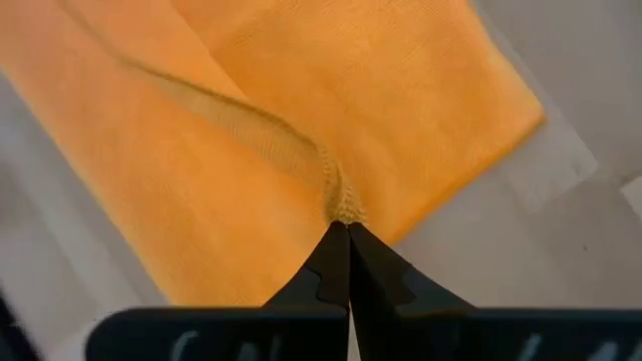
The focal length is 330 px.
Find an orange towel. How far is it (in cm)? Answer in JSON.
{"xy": [397, 103], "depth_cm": 17.9}
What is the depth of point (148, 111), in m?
0.172
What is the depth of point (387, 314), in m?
0.066
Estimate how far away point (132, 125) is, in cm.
17.2
